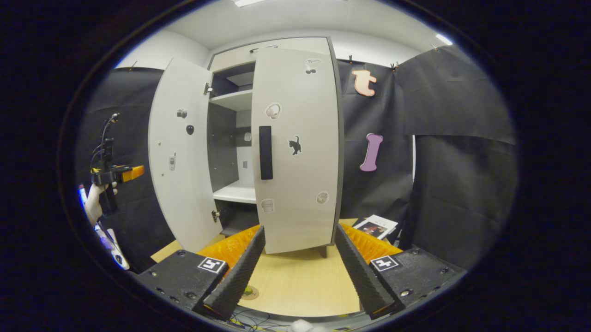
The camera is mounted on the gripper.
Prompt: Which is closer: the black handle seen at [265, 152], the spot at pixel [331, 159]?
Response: the black handle seen at [265, 152]

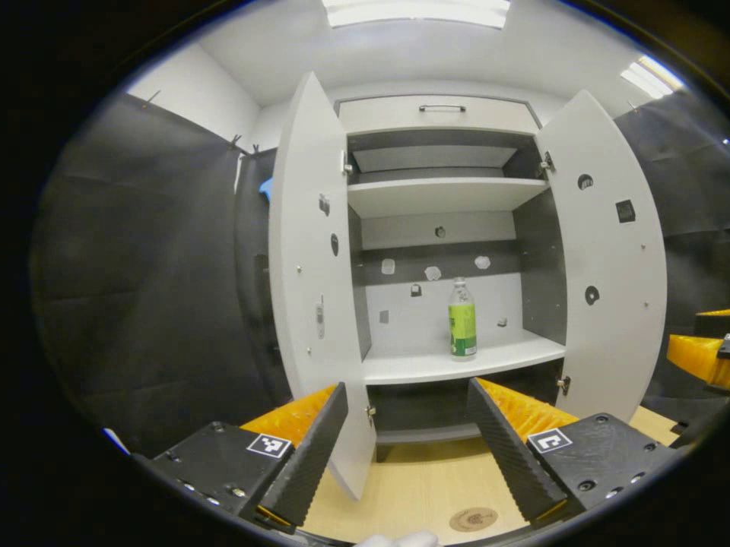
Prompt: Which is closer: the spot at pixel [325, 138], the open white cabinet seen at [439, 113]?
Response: the spot at pixel [325, 138]

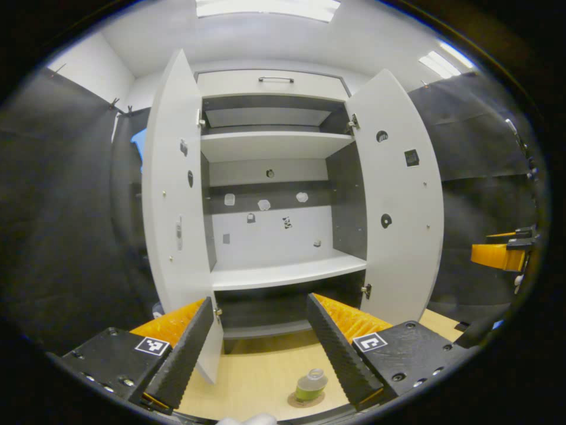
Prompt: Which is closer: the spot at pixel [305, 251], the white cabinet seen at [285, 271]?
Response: the white cabinet seen at [285, 271]

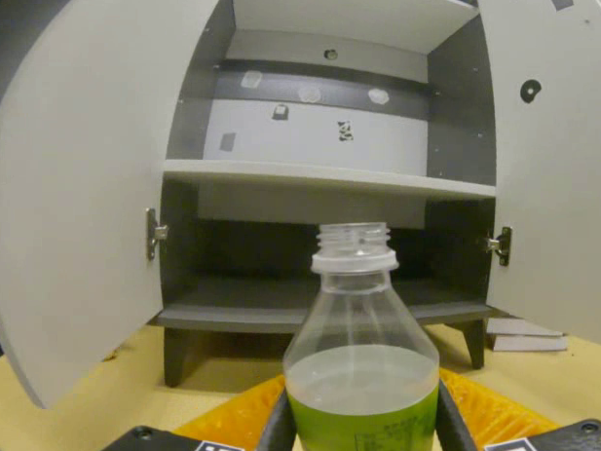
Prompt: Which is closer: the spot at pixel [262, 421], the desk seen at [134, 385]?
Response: the spot at pixel [262, 421]

